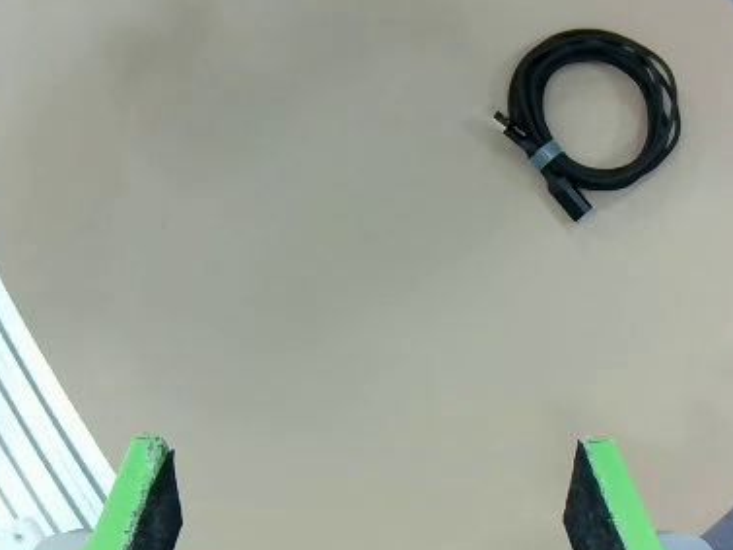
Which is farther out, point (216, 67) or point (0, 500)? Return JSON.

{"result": "point (0, 500)"}

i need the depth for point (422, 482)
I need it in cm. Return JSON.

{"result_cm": 44.7}

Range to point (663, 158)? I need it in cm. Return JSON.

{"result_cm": 46.4}

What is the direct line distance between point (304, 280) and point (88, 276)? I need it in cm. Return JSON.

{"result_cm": 15.2}

